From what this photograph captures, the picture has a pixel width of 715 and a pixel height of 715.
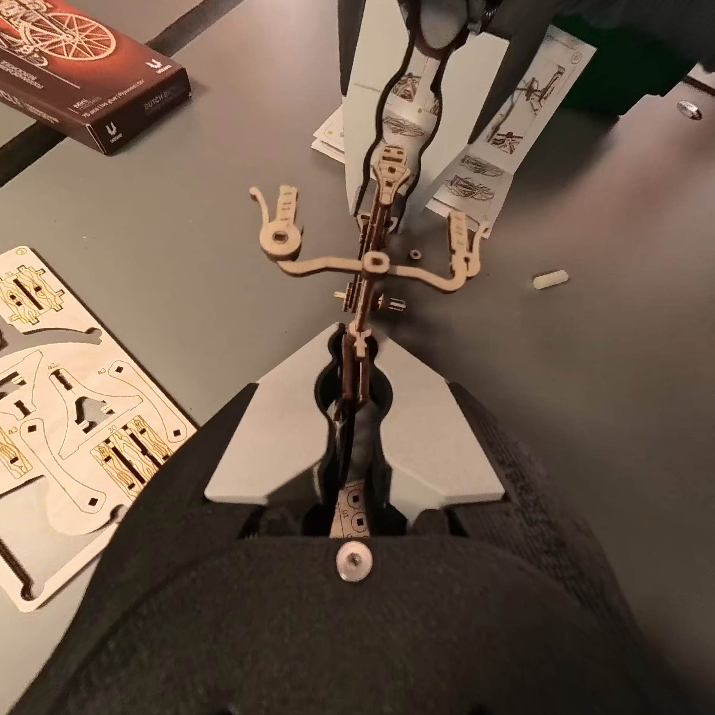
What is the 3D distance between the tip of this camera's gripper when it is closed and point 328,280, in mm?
69

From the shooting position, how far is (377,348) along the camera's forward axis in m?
0.116

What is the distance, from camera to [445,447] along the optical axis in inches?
2.95

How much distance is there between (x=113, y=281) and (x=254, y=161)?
5.33 inches

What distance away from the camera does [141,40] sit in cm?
25.2

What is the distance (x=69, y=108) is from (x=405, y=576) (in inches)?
12.04

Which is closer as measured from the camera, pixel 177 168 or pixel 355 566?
pixel 355 566

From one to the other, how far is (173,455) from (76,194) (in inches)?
8.79

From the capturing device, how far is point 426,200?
19.3cm

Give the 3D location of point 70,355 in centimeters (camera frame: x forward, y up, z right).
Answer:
(16.0, 0.1, -15.3)

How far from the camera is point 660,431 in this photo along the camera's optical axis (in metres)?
0.213

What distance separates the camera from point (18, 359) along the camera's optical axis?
0.508 feet

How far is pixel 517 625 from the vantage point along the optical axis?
43 mm

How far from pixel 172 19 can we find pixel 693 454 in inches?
21.67

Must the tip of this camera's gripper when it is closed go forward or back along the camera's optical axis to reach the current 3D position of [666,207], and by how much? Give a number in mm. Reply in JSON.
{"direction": "forward", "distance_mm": 156}

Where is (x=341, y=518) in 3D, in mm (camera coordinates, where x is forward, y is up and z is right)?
(157, -85, -8)

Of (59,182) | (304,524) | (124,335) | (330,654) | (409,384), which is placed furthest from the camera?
(59,182)

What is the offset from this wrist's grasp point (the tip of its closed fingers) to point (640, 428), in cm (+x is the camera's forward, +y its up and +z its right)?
(5.9, -6.5, 19.9)

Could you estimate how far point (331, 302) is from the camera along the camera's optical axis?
0.201 m

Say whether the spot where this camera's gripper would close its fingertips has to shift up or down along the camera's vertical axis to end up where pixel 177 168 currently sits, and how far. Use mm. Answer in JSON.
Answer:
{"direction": "up", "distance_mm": 121}

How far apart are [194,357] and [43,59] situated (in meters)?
0.233

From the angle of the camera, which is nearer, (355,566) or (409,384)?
(355,566)

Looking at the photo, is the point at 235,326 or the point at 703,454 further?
the point at 703,454

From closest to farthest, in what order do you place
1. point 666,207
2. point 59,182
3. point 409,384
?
point 409,384, point 59,182, point 666,207

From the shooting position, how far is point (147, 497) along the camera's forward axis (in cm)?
6.4

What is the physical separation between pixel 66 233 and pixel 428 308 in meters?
0.235

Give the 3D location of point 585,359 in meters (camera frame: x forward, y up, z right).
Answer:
(0.223, -0.002, 0.169)
